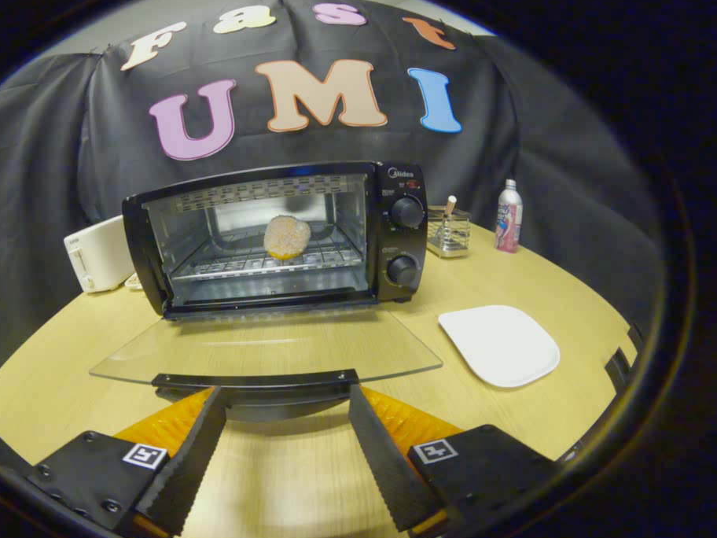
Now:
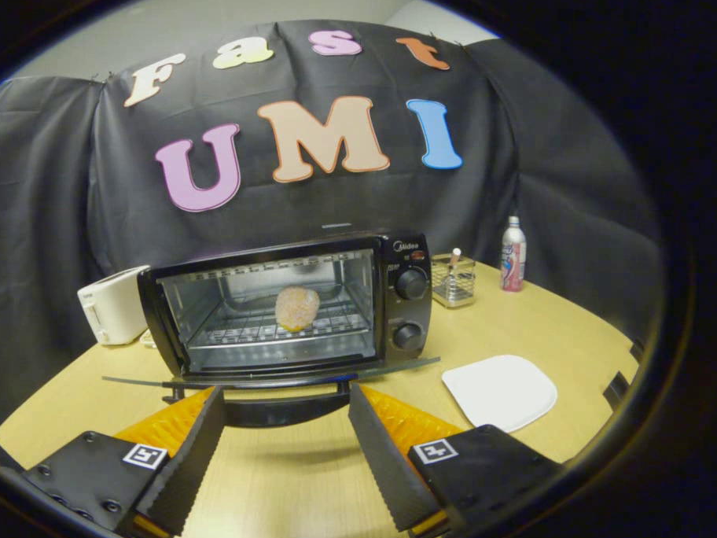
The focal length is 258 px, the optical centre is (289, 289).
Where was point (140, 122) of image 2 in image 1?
[135, 82]
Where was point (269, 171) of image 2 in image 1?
[263, 122]
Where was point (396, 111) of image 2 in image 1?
[397, 76]
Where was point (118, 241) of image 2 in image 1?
[107, 193]
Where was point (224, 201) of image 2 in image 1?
[216, 149]
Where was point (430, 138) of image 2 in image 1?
[430, 102]
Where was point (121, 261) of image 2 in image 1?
[110, 212]
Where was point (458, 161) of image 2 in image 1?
[457, 127]
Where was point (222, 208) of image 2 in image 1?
[214, 157]
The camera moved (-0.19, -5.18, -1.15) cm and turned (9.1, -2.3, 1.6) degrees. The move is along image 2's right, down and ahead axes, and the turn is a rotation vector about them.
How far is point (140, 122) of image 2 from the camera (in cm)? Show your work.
In image 1: (135, 82)
Lens distortion: too large to triangulate
Depth by eye ≈ 63.8 cm
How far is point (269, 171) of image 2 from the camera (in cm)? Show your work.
In image 1: (263, 122)
Lens distortion: too large to triangulate
Depth by eye ≈ 68.7 cm
